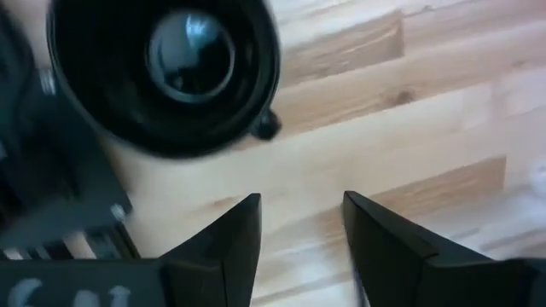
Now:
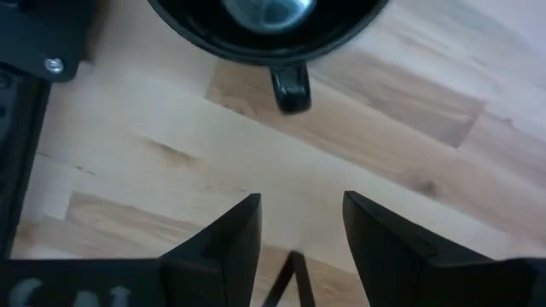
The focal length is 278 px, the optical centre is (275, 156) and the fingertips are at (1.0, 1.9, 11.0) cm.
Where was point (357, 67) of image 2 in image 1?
[291, 60]
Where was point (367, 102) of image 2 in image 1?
[316, 77]
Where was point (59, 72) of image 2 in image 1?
[121, 210]
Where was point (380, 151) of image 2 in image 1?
[351, 99]
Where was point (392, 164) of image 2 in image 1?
[367, 100]
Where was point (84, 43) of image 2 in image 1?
[121, 185]
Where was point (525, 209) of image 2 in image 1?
[487, 57]
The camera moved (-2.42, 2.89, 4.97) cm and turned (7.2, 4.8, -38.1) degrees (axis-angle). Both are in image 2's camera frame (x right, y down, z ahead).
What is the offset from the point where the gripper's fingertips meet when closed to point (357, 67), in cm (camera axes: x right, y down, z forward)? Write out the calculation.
In image 1: (291, 60)
Lens distortion: small
Corrected for the turn = (291, 60) rotated by (-7.2, -4.8, 38.1) degrees = (312, 117)
Parallax in y = 117 - 67 = 50 px
Pixels from centre = 117 - 156 = -39 px
Depth = (focal length × move down - pixels from centre × move ahead) / parallax = (278 × 2.89 - (-39) × 4.97) / 50 = (803.42 - (-193.83)) / 50 = 997.25 / 50 = 19.9 cm
Right of the camera = (x - centre x) × depth / focal length = (357 - 275) × 19.9 / 278 = 5.9 cm
Down from the camera = (y - centre y) × depth / focal length = (67 - 156) × 19.9 / 278 = -6.4 cm
Offset = (right, down, depth) - fingertips = (5.9, -6.4, 19.9) - (1.0, 1.9, 11.0) = (4.9, -8.3, 8.9) cm
Between the fingers? no
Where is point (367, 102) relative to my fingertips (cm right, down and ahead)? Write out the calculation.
In image 1: (316, 77)
Lens distortion: small
Corrected for the turn = (316, 77) rotated by (-7.2, -4.8, 38.1) degrees = (321, 145)
Parallax in x = 321 - 367 = -46 px
Pixels from centre = 321 - 275 = 46 px
Depth = (focal length × move right - pixels from centre × move ahead) / parallax = (278 × (-2.42) - 46 × 4.97) / (-46) = (-672.76 - 228.62) / (-46) = -901.38 / (-46) = 19.6 cm
Right of the camera = (x - centre x) × depth / focal length = (367 - 275) × 19.6 / 278 = 6.5 cm
Down from the camera = (y - centre y) × depth / focal length = (102 - 156) × 19.6 / 278 = -3.8 cm
Offset = (right, down, depth) - fingertips = (6.5, -3.8, 19.6) - (1.0, 1.9, 11.0) = (5.5, -5.7, 8.6) cm
Between the fingers? no
